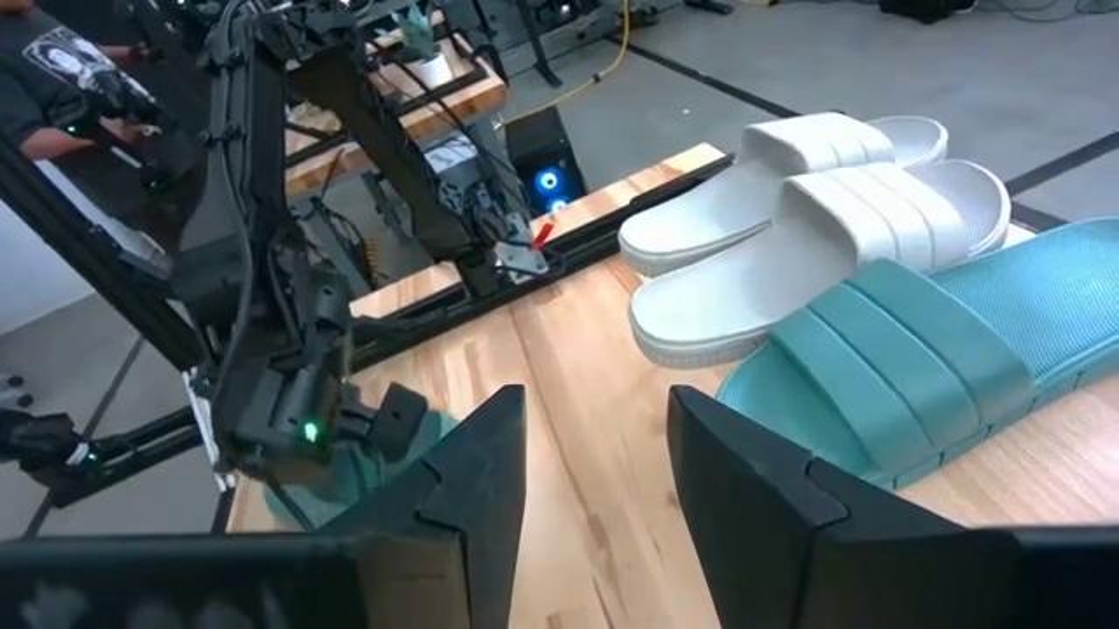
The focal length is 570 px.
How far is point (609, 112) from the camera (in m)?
3.415
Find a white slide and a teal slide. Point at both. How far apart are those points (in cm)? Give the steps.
White slide: at (721, 212), depth ≈ 44.4 cm
Teal slide: at (918, 359), depth ≈ 25.2 cm
Gap in the image plane ≈ 10.3 cm
Depth gap = 44.4 − 25.2 = 19.2 cm
Total distance = √(gap in the image plane² + depth gap²) = √(10.3² + 19.2²) = 21.8 cm
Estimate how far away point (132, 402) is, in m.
2.704
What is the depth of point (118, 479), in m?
0.747
